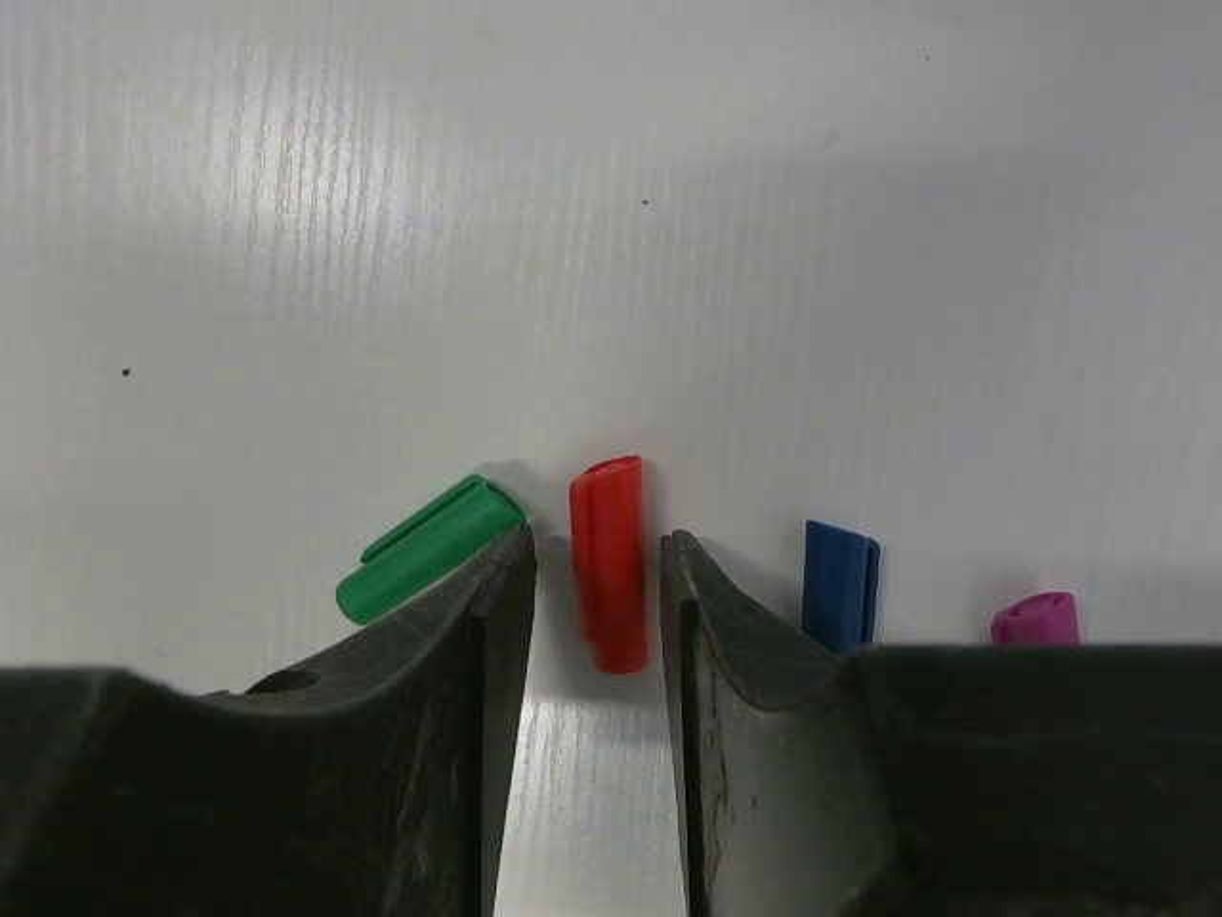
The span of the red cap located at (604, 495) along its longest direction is 4.3cm.
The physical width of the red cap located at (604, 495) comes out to 1.3cm.
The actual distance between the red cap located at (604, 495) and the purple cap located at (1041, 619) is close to 8.3cm.
